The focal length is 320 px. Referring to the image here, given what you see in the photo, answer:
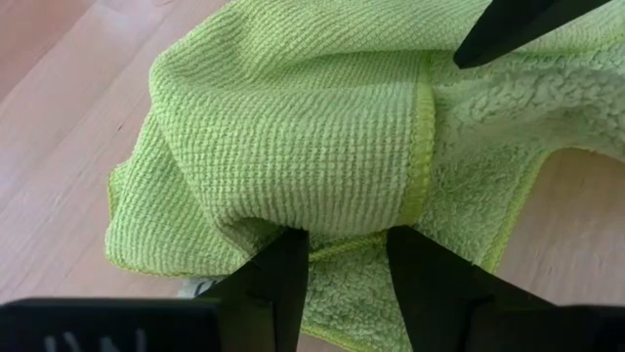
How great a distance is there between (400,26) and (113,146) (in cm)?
12.9

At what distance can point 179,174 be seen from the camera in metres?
0.10

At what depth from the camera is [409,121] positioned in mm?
75

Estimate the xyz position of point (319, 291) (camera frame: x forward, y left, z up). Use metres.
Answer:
(0.107, -0.002, -0.038)

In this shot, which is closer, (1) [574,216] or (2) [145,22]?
(1) [574,216]

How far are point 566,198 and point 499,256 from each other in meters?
0.03

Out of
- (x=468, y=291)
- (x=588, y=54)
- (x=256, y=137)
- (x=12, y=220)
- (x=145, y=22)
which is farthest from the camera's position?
(x=145, y=22)

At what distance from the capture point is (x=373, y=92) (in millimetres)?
87

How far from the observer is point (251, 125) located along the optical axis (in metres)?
0.08

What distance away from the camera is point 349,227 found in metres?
0.09

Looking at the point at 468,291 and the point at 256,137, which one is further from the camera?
the point at 256,137

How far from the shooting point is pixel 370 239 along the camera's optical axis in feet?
0.35

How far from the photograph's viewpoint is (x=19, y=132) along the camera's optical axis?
148 millimetres

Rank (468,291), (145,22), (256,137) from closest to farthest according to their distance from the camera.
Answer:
(468,291) < (256,137) < (145,22)

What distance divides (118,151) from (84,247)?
0.04 metres

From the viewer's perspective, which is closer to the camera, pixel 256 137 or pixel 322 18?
pixel 256 137

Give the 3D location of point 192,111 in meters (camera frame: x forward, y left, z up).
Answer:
(0.087, 0.034, 0.019)

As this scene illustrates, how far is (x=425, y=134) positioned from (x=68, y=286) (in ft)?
0.46

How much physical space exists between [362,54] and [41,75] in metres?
0.16

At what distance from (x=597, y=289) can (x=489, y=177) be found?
4.8cm

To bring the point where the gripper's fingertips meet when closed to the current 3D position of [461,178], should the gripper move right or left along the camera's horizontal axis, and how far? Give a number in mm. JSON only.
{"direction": "right", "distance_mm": 41}

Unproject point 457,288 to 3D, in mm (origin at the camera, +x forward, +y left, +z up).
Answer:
(61, -28, -21)

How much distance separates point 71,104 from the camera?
0.15m

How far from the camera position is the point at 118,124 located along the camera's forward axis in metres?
0.14

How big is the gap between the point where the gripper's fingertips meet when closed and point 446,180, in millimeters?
40

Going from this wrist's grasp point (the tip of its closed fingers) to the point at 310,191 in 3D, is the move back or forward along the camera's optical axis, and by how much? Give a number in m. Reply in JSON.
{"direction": "back", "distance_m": 0.030}

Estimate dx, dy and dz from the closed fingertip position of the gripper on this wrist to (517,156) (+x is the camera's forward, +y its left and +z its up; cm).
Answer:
(0.1, -6.1, 2.7)
